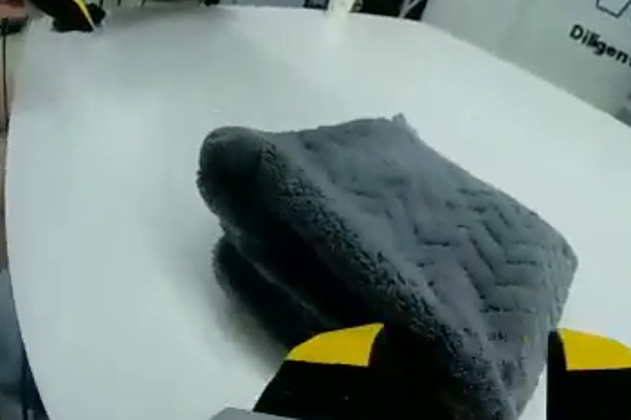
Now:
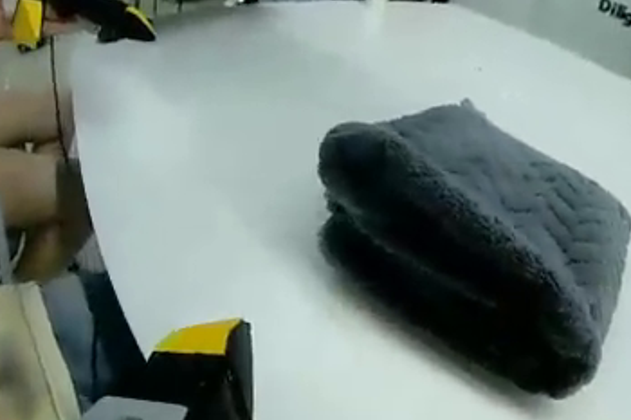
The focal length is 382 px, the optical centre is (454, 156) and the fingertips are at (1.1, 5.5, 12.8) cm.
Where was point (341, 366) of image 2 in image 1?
[215, 408]
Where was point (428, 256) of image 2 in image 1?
[310, 292]
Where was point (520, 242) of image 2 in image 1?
[409, 286]
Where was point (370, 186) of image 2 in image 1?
[246, 202]
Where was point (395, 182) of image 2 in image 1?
[269, 200]
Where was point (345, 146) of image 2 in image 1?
[222, 154]
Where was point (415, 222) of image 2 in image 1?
[292, 249]
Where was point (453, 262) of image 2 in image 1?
[334, 302]
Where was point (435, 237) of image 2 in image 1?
[313, 269]
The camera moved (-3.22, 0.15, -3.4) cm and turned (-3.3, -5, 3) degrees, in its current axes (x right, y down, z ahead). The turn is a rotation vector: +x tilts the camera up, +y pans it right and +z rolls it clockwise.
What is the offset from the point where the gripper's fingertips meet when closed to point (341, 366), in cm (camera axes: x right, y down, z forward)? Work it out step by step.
Match in image 1: (215, 408)
Lens distortion: too large to triangulate
Depth by eye ≈ 16.8 cm
Right of the camera ≈ -5.8 cm
Down from the camera ≈ 10.8 cm
Offset = (right, down, depth) − fingertips = (-5.8, 10.8, 16.8) − (1.1, 5.5, 12.8) = (-6.9, 5.3, 4.0) cm
Would closing now pinch that exact spot? no
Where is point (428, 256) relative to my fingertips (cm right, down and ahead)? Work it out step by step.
Match in image 1: (310, 292)
Lens distortion: too large to triangulate
Depth by eye ≈ 18.6 cm
Right of the camera = (x − centre x) × depth / focal length = (428 − 454) × 18.6 / 382 = -1.3 cm
Down from the camera = (y − centre y) × depth / focal length = (256 − 156) × 18.6 / 382 = 4.9 cm
Offset = (right, down, depth) − fingertips = (-1.3, 4.9, 18.6) − (1.1, 5.5, 12.8) = (-2.4, -0.6, 5.8) cm
Would closing now pinch that exact spot? no
